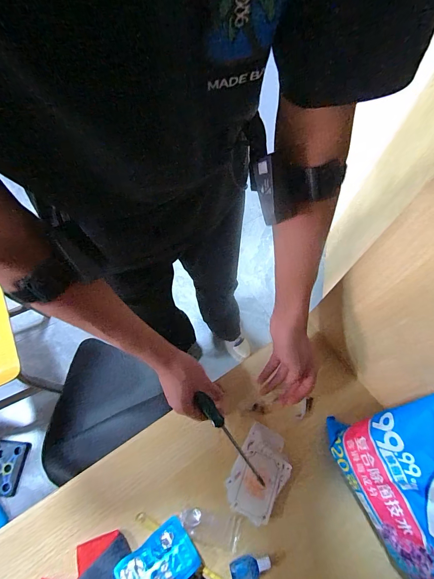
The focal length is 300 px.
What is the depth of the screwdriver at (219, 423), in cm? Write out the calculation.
Edge pixels: (193, 397), (264, 483)
Physical size across the line of sight ~ 16.4 cm
Size in pixels = sqrt((264 - 193)**2 + (483 - 397)**2) = 112 px
Distance from the camera = focal length * physical size / size in pixels = 300 * 16.4 / 112 = 43.9 cm
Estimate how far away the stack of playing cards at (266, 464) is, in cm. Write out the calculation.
Edge pixels: (279, 434), (240, 514)
Physical size across the line of sight ~ 13.5 cm
Size in pixels = sqrt((279 - 240)**2 + (514 - 434)**2) = 89 px
Distance from the camera = focal length * physical size / size in pixels = 300 * 13.5 / 89 = 45.5 cm
